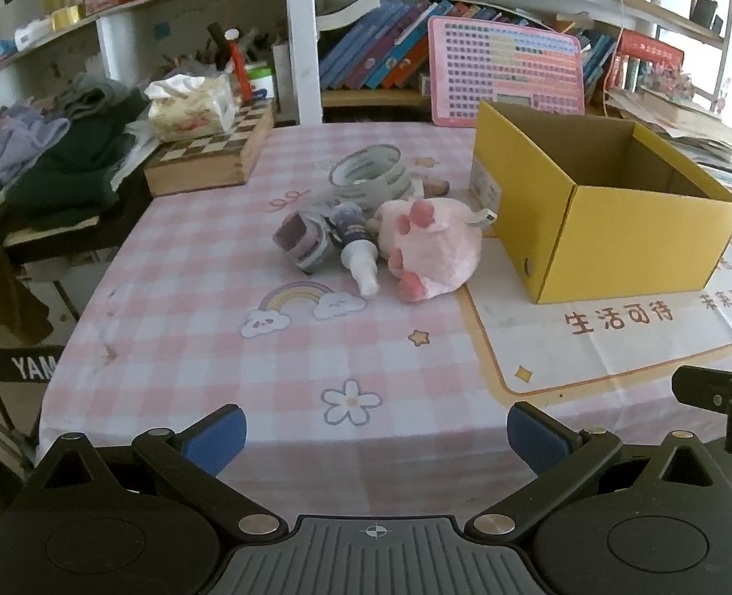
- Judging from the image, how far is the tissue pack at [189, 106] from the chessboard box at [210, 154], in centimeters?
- 9.9cm.
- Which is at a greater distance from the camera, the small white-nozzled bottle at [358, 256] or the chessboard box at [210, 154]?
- The chessboard box.
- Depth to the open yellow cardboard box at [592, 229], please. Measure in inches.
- 11.1in.
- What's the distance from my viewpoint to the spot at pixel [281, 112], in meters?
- 0.740m.
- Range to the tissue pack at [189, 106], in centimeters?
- 49.6cm.
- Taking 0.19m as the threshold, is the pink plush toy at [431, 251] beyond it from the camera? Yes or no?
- Yes.
